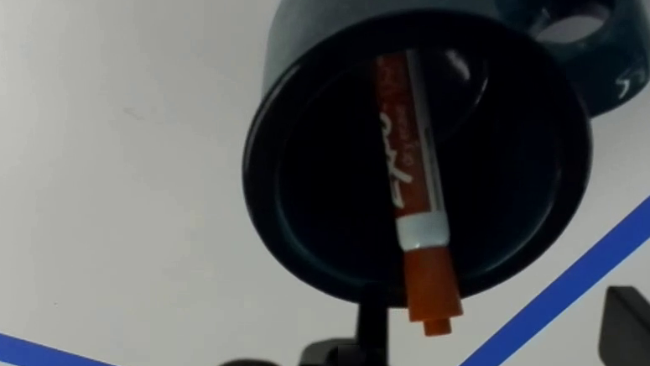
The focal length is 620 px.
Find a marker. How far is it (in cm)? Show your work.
Position in the image: (416, 164)
Opposite edges: (392, 198), (441, 190)
Apparent span = √((441 - 392)² + (198 - 190)²) = 50 px
Actual span ≈ 1.6 cm
Depth = focal length · actual span / apparent span = 620 · 1.6 / 50 = 19.8 cm
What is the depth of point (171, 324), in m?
0.340
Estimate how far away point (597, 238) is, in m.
0.333
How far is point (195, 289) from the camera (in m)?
0.324
